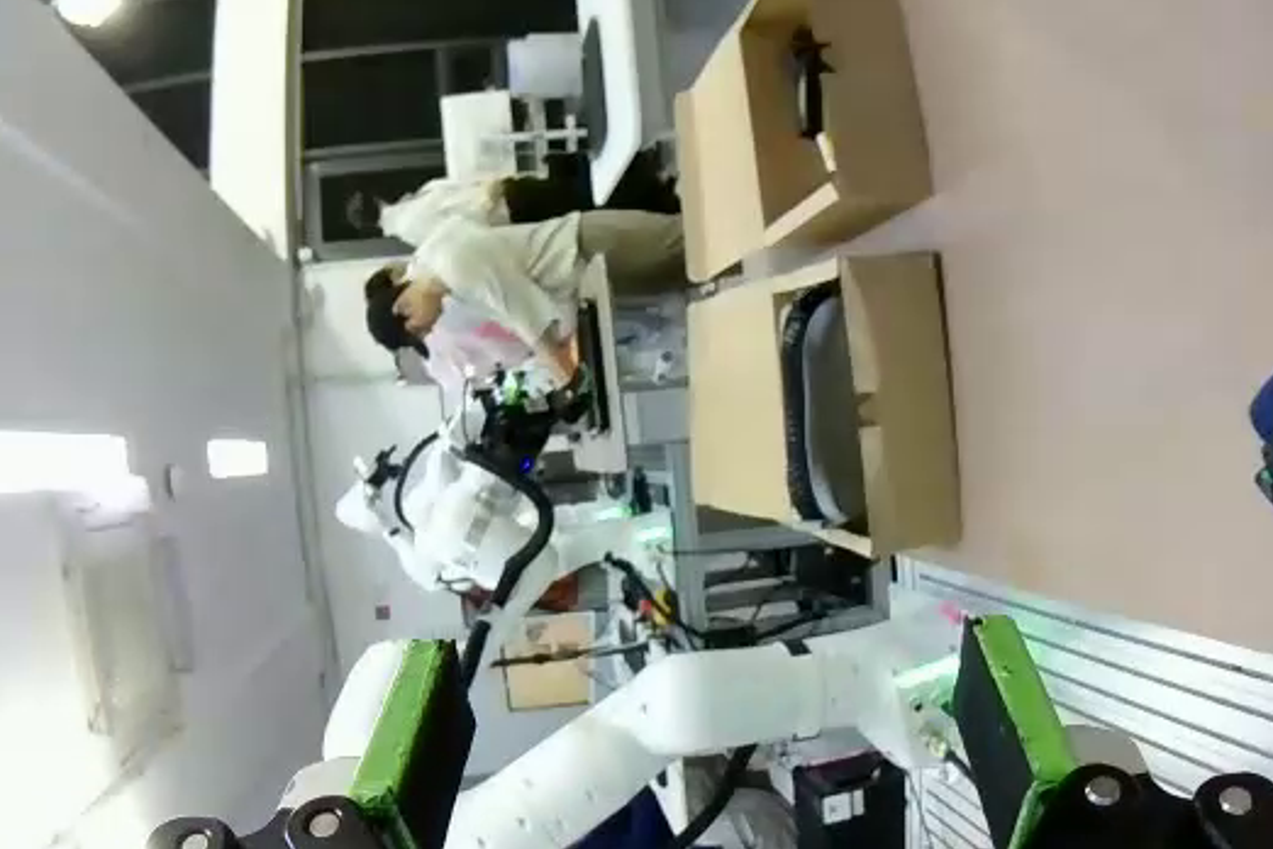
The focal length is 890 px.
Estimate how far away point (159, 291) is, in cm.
347.6
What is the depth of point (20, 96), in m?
2.31
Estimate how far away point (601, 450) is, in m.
2.57
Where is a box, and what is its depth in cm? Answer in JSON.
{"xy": [891, 293], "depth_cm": 68.6}
